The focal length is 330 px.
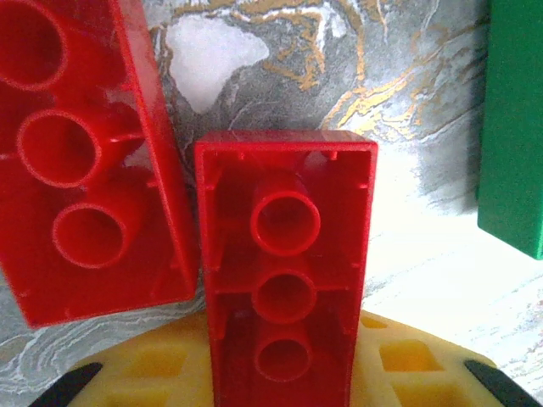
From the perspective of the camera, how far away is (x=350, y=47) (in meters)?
0.076

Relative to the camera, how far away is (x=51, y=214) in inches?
2.78

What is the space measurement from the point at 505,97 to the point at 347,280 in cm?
5.4

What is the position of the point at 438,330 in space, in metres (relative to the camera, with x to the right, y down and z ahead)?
(0.052, 0.041, 0.106)

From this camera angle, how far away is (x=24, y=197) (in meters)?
0.065

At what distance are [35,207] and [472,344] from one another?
131mm

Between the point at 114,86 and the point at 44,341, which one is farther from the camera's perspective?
the point at 44,341

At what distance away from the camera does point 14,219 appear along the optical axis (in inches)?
2.46

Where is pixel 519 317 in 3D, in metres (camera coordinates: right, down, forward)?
(0.081, 0.038, 0.109)

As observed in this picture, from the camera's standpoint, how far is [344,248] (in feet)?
0.232

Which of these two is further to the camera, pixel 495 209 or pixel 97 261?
pixel 495 209

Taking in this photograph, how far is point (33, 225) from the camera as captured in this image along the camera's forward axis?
0.066m

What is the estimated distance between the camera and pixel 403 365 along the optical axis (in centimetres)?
7.1

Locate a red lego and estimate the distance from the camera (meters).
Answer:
[285,263], 0.066 meters

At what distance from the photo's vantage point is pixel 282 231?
2.69 inches
